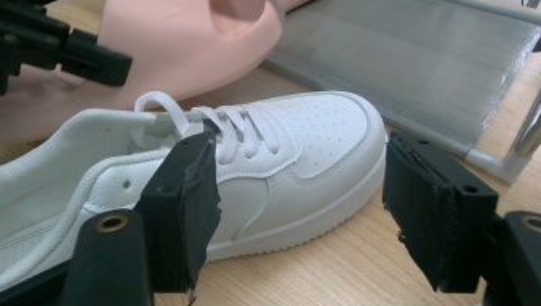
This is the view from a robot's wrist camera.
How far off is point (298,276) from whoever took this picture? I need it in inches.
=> approximately 8.6 in
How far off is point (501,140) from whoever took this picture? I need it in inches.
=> approximately 11.1 in
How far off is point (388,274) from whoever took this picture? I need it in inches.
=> approximately 8.5 in
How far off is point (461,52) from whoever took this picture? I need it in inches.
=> approximately 14.2 in
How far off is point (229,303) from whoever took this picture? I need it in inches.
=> approximately 8.3 in
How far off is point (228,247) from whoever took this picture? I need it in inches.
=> approximately 8.2 in
